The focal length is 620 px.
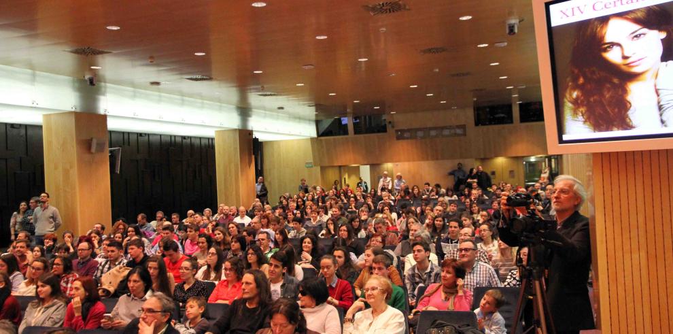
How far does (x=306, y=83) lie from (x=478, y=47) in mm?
4932

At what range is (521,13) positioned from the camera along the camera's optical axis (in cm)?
900

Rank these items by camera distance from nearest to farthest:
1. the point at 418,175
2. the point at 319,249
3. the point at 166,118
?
the point at 319,249 < the point at 166,118 < the point at 418,175

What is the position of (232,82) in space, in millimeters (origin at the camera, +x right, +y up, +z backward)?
(-2433, 1966, -14484)

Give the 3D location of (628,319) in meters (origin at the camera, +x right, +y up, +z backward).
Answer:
(1.36, -0.71, -2.90)

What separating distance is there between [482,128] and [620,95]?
22294 mm

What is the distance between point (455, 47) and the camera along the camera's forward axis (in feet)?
37.4

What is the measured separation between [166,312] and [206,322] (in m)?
0.66

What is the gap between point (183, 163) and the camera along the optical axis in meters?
22.0

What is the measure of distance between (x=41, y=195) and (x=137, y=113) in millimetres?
3536

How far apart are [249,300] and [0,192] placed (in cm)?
1219

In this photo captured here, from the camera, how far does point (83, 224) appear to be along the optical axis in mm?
13883

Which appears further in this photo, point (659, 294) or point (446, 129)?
point (446, 129)

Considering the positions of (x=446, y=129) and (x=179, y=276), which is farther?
(x=446, y=129)

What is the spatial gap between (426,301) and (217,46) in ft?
21.1

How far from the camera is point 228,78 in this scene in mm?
13883

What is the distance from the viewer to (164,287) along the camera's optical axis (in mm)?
5836

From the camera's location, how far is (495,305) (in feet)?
15.3

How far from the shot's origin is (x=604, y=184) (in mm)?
2953

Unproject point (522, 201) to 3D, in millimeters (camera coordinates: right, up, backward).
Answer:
(897, -164, -2996)

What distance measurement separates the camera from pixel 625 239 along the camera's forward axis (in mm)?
2900

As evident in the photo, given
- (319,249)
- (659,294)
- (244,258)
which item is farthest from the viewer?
(319,249)

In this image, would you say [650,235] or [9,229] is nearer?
[650,235]
